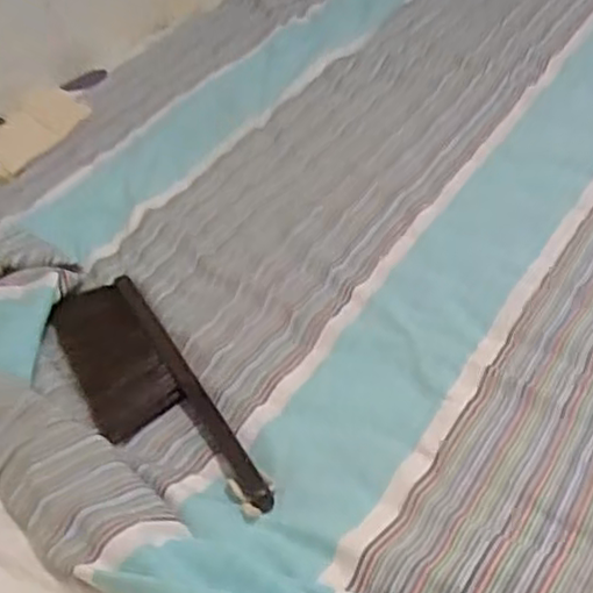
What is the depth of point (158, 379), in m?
0.717
